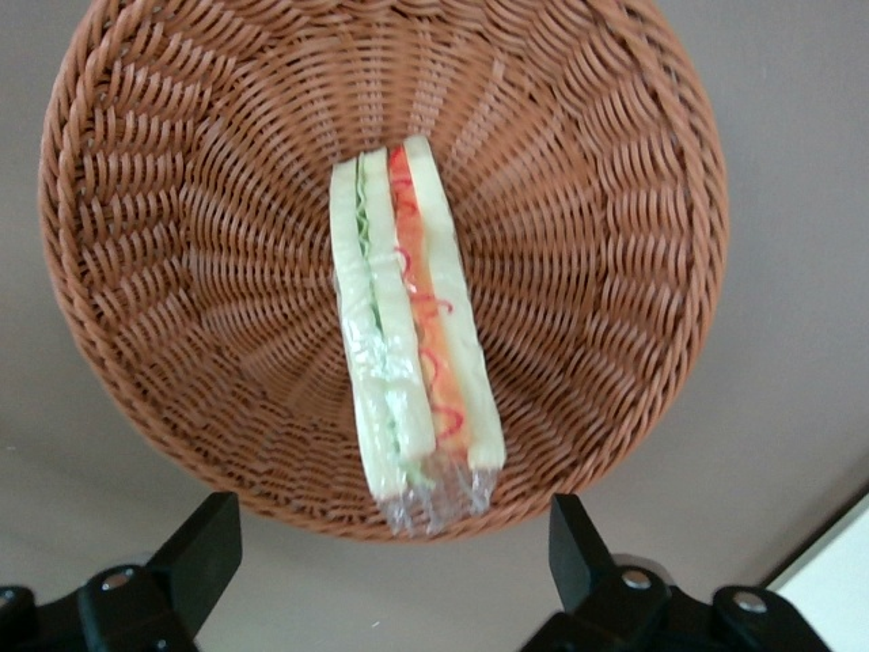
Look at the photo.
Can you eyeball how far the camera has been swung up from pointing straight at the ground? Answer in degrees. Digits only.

21

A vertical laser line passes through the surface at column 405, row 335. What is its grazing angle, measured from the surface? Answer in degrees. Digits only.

42

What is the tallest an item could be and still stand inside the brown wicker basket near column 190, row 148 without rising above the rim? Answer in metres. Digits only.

0.043

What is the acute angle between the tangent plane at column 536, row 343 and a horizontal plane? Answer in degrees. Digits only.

1

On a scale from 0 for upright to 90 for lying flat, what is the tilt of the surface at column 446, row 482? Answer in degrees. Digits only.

69

